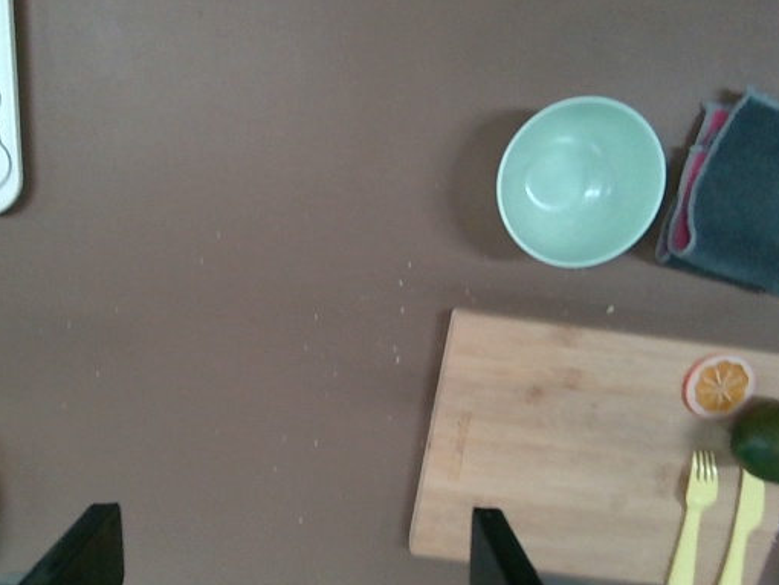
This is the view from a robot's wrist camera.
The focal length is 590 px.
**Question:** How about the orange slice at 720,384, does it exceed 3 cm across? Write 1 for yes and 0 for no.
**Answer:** 1

